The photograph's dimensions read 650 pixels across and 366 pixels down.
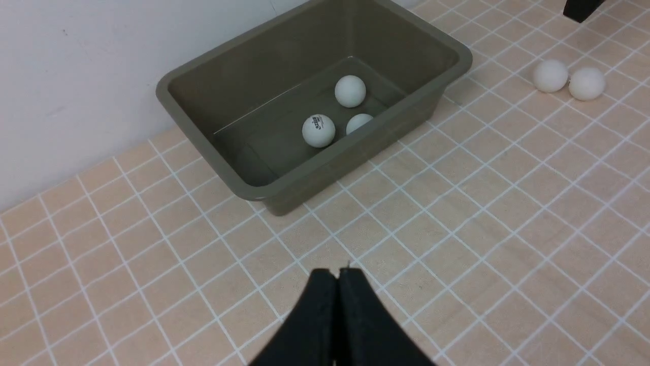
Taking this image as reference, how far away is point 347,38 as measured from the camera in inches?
25.35

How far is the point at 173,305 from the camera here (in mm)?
456

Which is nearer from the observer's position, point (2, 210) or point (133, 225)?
point (133, 225)

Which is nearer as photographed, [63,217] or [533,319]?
[533,319]

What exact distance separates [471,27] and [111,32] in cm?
50.3

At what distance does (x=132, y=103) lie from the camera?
0.568m

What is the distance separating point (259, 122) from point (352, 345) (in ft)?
1.776

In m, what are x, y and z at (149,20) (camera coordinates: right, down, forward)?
(-0.198, -0.187, 0.512)

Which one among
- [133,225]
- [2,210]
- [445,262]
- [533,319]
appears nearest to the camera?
[533,319]

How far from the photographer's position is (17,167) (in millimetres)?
534

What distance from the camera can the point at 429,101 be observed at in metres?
0.514

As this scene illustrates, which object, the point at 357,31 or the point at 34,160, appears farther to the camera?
the point at 357,31

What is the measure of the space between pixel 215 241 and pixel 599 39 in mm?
602

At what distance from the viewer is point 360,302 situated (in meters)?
0.095

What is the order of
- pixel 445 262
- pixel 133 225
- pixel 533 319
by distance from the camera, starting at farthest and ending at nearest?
pixel 133 225
pixel 445 262
pixel 533 319

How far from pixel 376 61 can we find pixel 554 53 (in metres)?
0.254

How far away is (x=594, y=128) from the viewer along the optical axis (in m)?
0.557

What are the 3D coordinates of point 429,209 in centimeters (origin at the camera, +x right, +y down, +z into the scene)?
(11.1, 2.3, 50.0)

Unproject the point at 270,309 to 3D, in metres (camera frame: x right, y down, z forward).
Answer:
(-0.055, 0.117, 0.444)

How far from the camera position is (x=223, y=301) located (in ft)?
1.488

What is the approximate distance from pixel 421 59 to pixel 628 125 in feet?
0.862

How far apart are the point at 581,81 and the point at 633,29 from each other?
0.207 m

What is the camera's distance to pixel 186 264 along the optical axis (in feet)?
1.584
